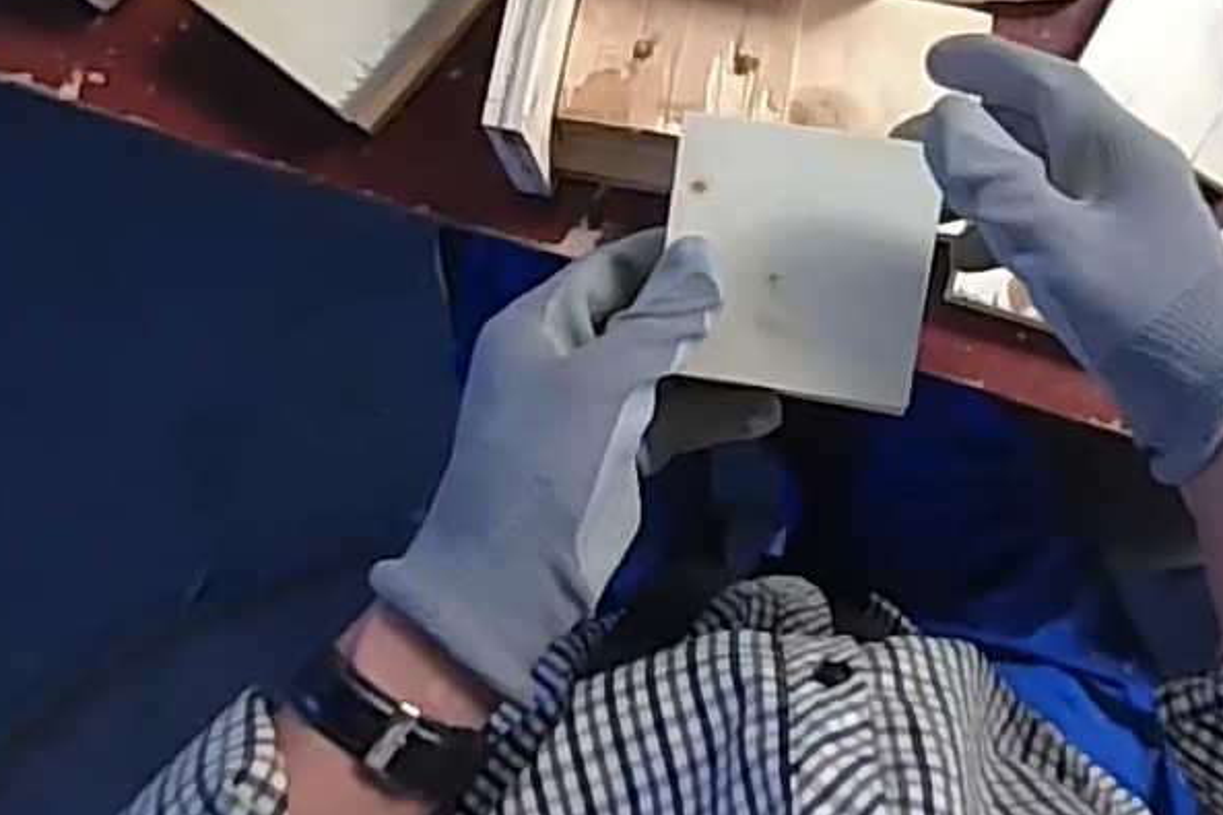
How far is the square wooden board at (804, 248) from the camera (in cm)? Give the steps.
Edges: (804, 128), (804, 401)
True span ≈ 9.4 cm
Apparent span = 401 − 128 = 273 px
Focal length ≈ 1230 px
Depth = focal length × true span / apparent span = 1230 × 9.4 / 273 = 42.4 cm
